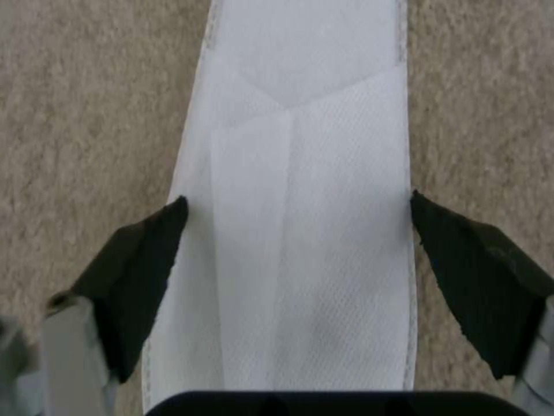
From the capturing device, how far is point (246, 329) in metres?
0.125

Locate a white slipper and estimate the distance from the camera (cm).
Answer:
(299,173), 12.9 cm

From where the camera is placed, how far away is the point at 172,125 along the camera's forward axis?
0.134 meters

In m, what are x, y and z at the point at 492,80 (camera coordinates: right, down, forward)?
(0.093, -0.041, 0.121)

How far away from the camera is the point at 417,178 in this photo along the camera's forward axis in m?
0.125

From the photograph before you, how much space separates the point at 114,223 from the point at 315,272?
0.095 m

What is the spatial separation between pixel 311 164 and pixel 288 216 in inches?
0.82

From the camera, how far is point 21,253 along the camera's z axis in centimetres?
13.0

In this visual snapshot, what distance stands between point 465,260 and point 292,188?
69 millimetres

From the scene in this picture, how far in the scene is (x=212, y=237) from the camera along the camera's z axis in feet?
0.422

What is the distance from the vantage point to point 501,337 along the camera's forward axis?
0.078m

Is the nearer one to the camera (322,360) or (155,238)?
(155,238)

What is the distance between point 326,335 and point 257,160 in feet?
0.218

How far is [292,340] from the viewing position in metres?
0.123

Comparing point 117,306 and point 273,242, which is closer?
point 117,306

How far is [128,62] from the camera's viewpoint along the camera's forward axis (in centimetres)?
13.5

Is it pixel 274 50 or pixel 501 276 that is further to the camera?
pixel 274 50

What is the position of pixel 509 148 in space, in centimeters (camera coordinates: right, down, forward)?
(9.8, -1.9, 11.8)
